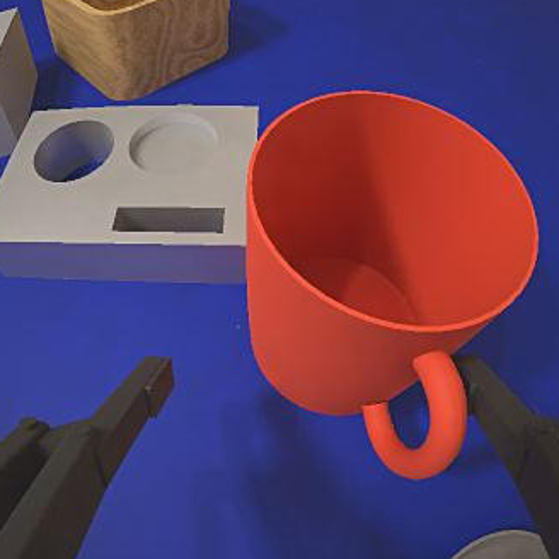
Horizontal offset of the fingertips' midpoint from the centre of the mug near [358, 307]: 4 centimetres
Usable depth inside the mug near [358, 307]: 10 centimetres
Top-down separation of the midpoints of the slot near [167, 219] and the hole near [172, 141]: 5 centimetres
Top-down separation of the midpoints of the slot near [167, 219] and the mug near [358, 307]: 9 centimetres
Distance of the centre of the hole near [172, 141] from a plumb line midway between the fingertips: 14 centimetres
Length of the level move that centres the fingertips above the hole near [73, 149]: 17 centimetres
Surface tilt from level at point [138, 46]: 90 deg
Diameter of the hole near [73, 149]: 5 centimetres
